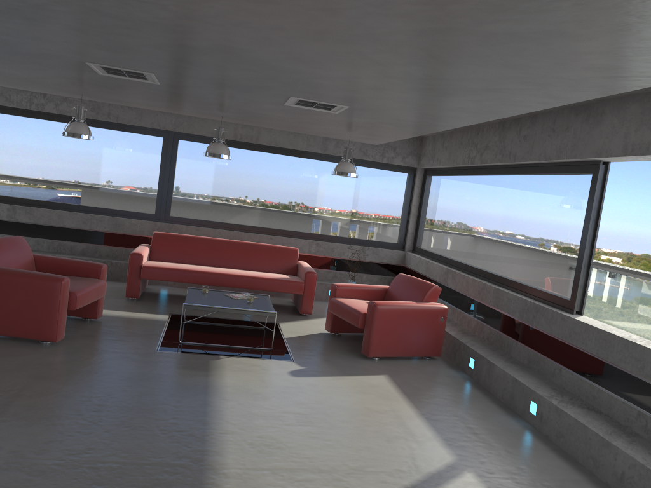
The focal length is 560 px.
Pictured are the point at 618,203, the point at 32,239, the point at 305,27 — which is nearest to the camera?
the point at 305,27

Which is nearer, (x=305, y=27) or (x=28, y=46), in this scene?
(x=305, y=27)

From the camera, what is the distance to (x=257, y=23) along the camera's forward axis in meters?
2.96

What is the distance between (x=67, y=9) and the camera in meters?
3.21

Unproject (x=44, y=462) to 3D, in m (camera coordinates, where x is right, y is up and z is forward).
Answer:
(-1.67, -1.30, 3.35)

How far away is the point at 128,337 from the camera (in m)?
6.01

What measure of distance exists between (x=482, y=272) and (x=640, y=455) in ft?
11.9

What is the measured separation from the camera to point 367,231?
1000cm

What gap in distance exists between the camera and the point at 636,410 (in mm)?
4388

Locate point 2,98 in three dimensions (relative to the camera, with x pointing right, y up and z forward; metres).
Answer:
(-4.91, 2.21, 8.56)

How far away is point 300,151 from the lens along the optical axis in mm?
9551

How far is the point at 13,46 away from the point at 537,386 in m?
5.42

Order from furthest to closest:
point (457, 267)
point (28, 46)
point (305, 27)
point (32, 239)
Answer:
1. point (32, 239)
2. point (457, 267)
3. point (28, 46)
4. point (305, 27)

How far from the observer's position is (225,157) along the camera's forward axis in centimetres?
758

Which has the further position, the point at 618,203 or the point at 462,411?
the point at 618,203

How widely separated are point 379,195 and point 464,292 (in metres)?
2.99

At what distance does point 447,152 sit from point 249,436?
19.4 ft

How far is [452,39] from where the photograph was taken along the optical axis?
9.11 ft

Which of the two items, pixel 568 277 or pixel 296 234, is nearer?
pixel 568 277

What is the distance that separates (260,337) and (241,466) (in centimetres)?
314

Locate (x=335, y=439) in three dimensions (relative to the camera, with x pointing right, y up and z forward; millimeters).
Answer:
(78, -1460, 4210)

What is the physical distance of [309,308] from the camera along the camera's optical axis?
8.14 m

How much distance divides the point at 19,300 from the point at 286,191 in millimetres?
5058
